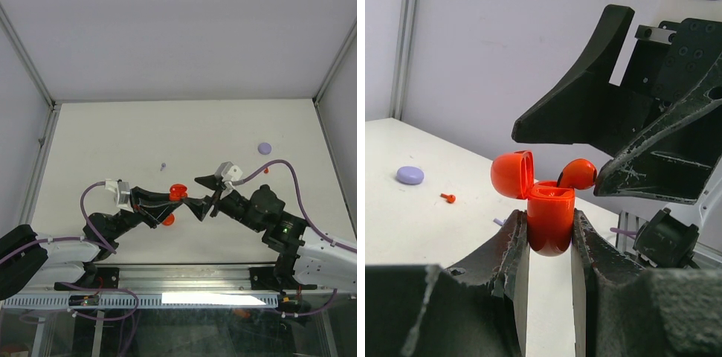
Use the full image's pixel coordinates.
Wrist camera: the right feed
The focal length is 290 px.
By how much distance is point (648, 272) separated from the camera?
0.033m

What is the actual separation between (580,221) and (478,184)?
565mm

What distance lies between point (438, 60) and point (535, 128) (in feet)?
2.443

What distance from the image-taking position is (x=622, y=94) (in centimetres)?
21.2

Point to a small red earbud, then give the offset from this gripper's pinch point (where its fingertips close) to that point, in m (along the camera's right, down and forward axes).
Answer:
[448, 196], offset (-0.188, 0.016, 0.418)

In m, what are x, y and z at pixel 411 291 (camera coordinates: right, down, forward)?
(-0.015, 0.013, 0.033)

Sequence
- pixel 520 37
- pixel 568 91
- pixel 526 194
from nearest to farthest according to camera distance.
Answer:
pixel 526 194 → pixel 568 91 → pixel 520 37

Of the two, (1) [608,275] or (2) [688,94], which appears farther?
(2) [688,94]

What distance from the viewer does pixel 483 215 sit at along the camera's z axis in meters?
0.559

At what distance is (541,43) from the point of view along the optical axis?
724 millimetres

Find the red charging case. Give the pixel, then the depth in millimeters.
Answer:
(553, 236), 123 millimeters

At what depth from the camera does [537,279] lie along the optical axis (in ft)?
1.480

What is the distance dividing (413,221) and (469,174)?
229 mm

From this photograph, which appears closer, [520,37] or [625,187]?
[625,187]

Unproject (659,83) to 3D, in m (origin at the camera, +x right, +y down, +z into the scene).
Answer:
(0.077, -0.063, 0.192)

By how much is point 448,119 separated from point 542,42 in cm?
34.8

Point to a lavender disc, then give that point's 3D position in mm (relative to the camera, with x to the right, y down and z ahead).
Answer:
(410,174), at (-258, -6, 572)

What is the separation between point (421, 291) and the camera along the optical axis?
0.034 meters

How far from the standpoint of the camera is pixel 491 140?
836mm

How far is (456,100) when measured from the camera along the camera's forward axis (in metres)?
0.830
